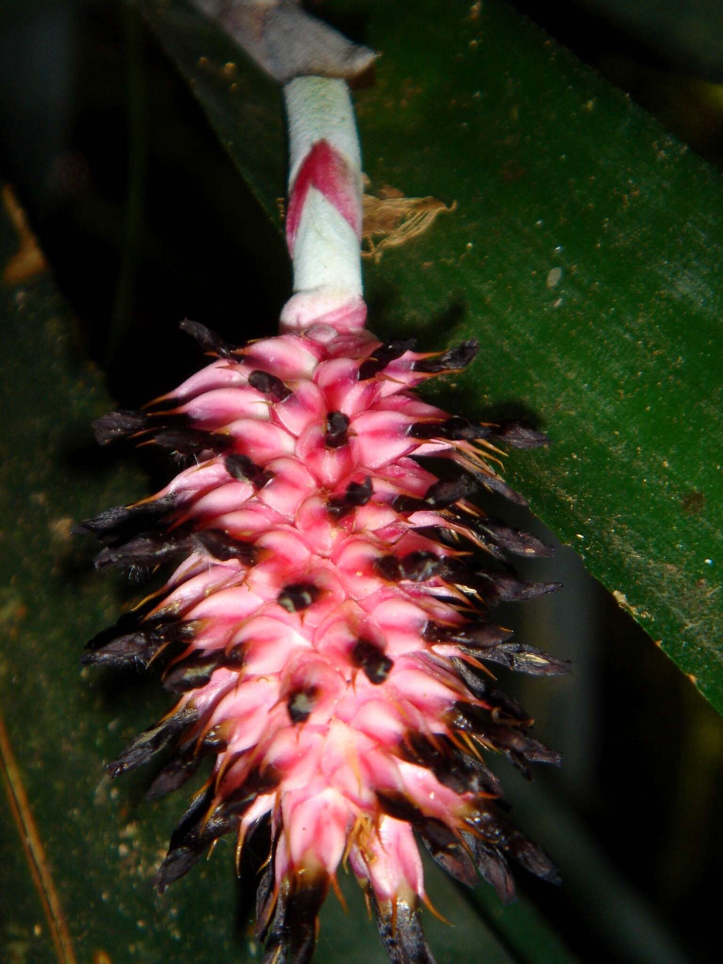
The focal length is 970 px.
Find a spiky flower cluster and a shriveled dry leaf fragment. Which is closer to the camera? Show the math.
Spiky flower cluster: pixel (328, 626), depth ~ 12.8 cm
Shriveled dry leaf fragment: pixel (396, 219), depth ~ 16.9 cm
Depths: 12.8 < 16.9
Closer to the camera: spiky flower cluster
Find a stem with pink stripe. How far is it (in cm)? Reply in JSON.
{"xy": [323, 208], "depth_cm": 15.7}
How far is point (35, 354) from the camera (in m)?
0.197
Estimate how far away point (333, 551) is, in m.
0.133
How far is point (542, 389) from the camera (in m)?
0.159
